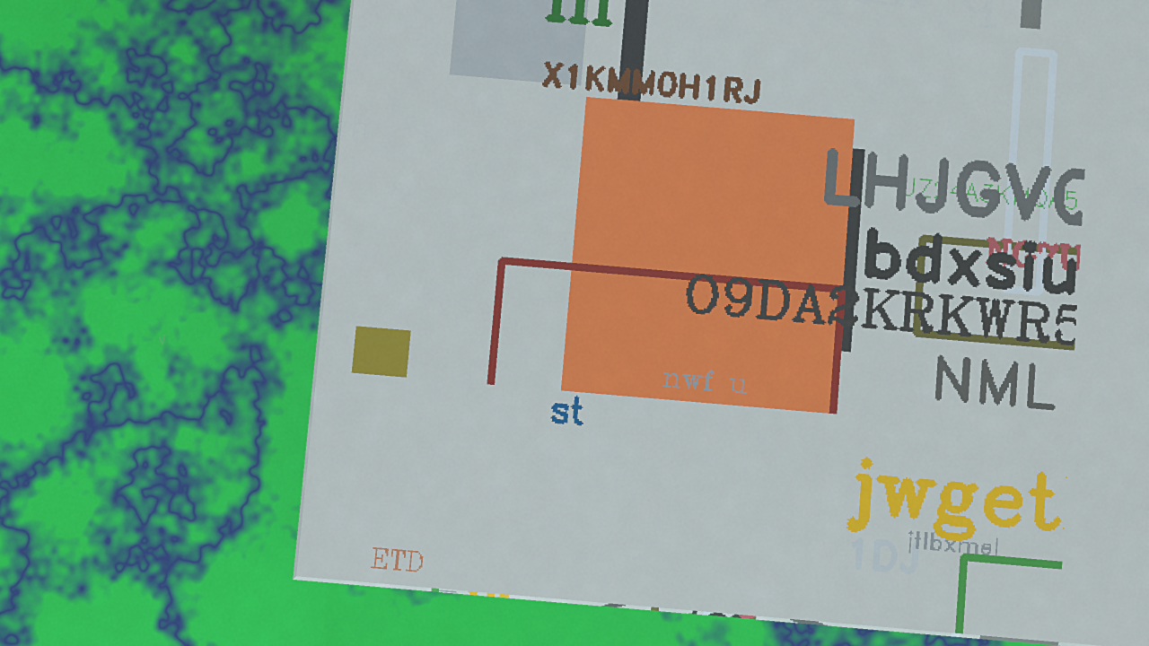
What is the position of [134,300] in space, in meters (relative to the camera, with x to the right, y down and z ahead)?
(-0.112, -0.006, 0.481)

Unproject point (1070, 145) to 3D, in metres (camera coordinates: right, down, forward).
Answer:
(0.112, -0.040, 0.425)

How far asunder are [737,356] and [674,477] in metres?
0.030

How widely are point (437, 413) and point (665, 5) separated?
106 mm

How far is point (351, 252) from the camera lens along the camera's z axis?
423 millimetres

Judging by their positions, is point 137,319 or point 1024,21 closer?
point 1024,21

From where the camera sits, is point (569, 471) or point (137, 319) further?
point (137, 319)

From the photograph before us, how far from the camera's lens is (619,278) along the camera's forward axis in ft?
1.386

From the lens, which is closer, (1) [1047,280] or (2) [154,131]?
(1) [1047,280]

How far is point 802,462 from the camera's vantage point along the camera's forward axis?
0.418 metres

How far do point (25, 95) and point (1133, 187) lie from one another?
0.276 m

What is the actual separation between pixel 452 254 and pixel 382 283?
0.056ft

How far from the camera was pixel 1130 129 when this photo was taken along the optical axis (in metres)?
0.426

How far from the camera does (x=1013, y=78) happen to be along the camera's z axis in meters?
0.427

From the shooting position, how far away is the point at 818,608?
1.360ft

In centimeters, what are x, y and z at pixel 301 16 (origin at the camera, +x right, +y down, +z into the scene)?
(-7.1, -7.9, 48.8)

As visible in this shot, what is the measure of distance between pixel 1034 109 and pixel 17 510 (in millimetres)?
267

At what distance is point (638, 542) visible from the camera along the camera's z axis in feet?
1.365

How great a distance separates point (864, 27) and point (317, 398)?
14.9 cm

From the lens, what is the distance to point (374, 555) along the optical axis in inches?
16.38

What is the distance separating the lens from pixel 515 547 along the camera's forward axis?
41.6cm
